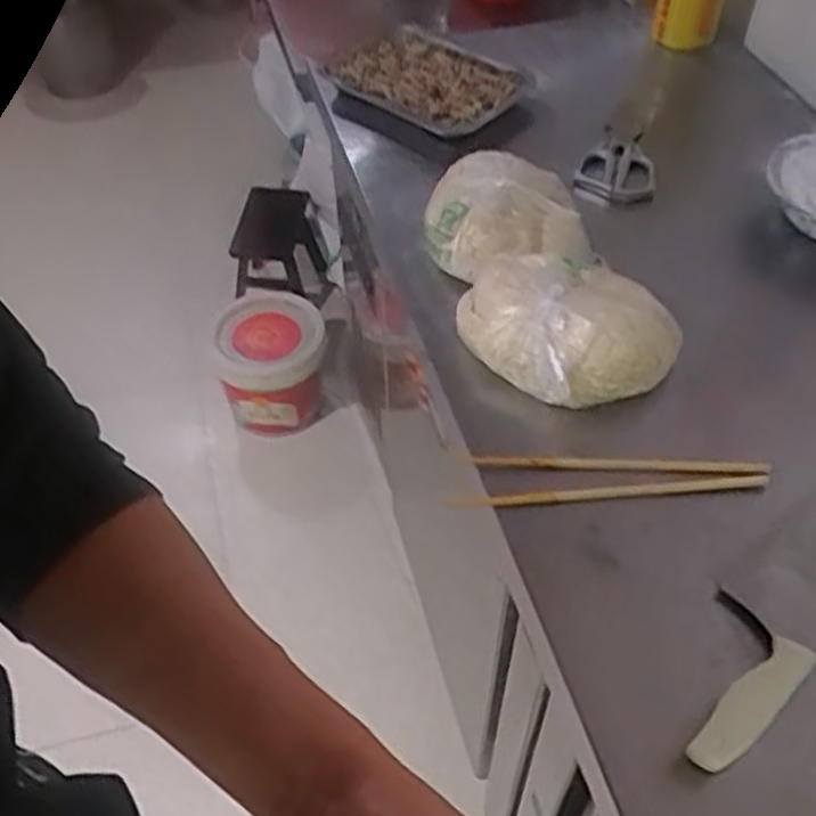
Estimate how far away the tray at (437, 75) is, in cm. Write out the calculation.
Endpoints: (351, 50), (503, 113)
Real size ~ 20.0 cm
Size in the image = sqrt((503 - 351)**2 + (113 - 50)**2) = 165 px
Focal length ~ 860 px
Distance = focal length * real size / size in the image = 860 * 20.0 / 165 = 104.2 cm
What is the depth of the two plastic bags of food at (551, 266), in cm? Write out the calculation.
Endpoints: (453, 163), (643, 394)
Real size ~ 28.5 cm
Size in the image = sqrt((643 - 453)**2 + (394 - 163)**2) = 299 px
Distance = focal length * real size / size in the image = 860 * 28.5 / 299 = 82.0 cm
